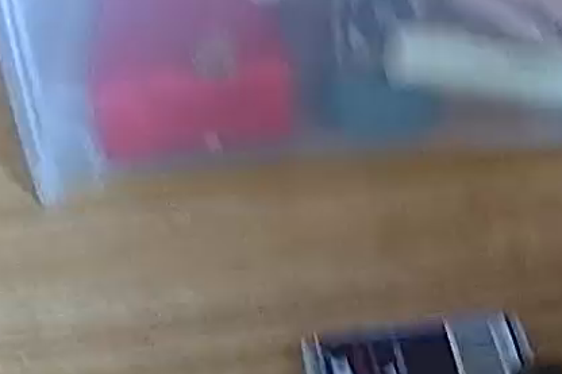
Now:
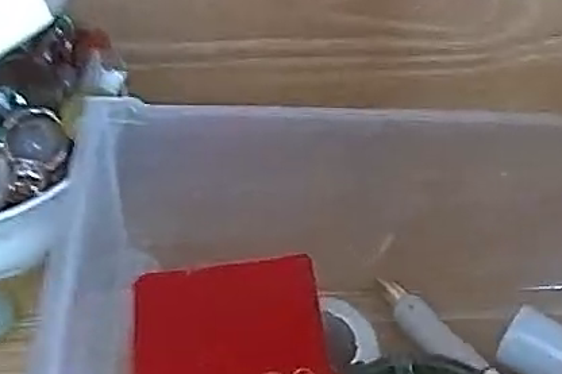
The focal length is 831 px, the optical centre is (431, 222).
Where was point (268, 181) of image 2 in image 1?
out of view
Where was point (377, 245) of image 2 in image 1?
out of view
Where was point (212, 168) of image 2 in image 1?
out of view
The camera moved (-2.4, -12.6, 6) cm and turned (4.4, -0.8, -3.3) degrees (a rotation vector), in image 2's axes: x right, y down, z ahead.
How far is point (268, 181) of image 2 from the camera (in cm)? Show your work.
In image 1: out of view, so can't triangulate
Depth by eye ~ 24.0 cm
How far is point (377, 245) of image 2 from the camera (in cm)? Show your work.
In image 1: out of view, so can't triangulate
Depth by eye ~ 26.4 cm
